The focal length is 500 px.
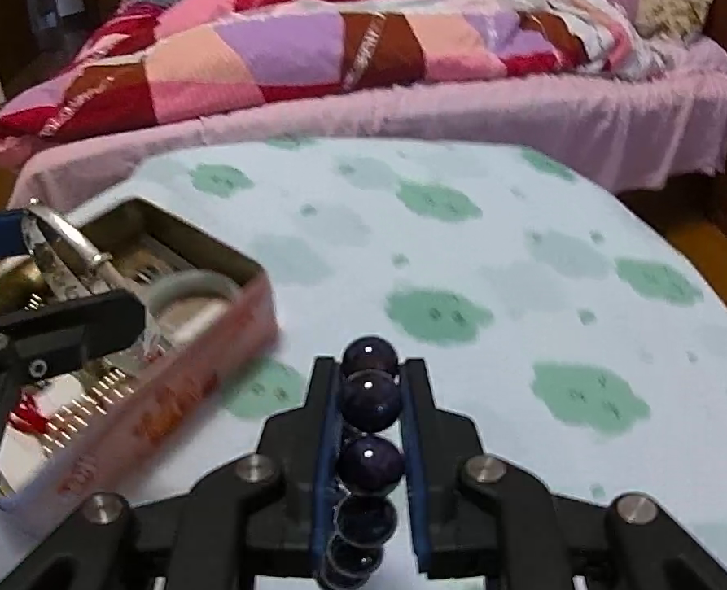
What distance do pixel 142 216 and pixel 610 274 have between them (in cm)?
34.5

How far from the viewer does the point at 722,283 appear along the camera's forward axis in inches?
45.65

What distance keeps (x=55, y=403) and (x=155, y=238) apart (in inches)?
5.99

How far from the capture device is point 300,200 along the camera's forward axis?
40.2 centimetres

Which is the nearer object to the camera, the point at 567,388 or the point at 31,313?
the point at 31,313

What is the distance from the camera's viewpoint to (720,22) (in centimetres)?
114.6

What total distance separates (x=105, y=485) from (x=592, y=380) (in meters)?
0.271

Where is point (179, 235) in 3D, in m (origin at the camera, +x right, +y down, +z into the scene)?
(-0.128, -0.040, 0.329)

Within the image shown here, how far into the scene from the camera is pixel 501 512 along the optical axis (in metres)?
0.069

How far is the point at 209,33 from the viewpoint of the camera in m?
0.880

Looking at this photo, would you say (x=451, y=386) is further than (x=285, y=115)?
No

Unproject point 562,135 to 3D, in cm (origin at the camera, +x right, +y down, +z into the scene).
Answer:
(45.4, -35.5, 103.0)

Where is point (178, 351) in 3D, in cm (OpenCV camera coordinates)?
(-9.1, 2.9, 23.4)

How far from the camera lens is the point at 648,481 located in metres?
0.215

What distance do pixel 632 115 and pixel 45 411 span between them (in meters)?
1.276

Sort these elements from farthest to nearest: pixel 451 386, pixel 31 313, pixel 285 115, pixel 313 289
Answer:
pixel 285 115, pixel 313 289, pixel 451 386, pixel 31 313

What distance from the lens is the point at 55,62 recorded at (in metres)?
2.959

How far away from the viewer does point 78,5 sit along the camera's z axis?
3.617 meters

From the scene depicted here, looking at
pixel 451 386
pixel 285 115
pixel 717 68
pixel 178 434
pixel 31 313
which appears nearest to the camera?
pixel 31 313

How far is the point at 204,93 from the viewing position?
850 mm

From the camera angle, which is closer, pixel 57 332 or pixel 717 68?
pixel 57 332

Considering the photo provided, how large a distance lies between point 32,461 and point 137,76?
2.764ft

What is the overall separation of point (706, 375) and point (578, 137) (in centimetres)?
93.7
